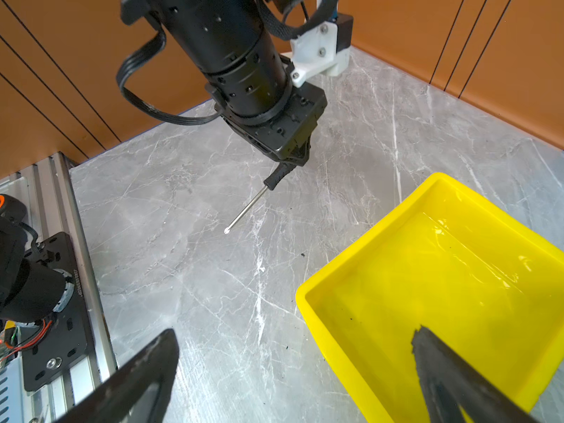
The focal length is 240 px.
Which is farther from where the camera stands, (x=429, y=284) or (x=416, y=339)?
(x=429, y=284)

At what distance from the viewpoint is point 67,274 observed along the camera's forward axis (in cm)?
35.5

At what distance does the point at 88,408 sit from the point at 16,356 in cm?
39.4

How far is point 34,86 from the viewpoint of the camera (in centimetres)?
44.0

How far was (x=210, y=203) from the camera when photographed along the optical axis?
405 millimetres

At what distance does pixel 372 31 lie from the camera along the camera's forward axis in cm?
58.3

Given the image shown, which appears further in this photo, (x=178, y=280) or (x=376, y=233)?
(x=178, y=280)

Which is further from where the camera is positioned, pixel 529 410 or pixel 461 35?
pixel 461 35

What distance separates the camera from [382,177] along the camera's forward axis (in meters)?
0.390

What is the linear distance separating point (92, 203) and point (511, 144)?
0.744 meters

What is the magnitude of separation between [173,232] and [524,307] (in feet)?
1.557

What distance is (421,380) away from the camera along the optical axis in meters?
0.089

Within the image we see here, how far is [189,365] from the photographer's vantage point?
0.950 ft

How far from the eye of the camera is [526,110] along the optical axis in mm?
413

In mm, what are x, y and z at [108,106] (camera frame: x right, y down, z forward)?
(-366, -208, 520)

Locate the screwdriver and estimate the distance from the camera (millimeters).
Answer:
(276, 178), 291 millimeters

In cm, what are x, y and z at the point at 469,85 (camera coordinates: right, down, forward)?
(39.5, -25.0, 47.1)

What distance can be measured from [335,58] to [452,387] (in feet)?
0.802
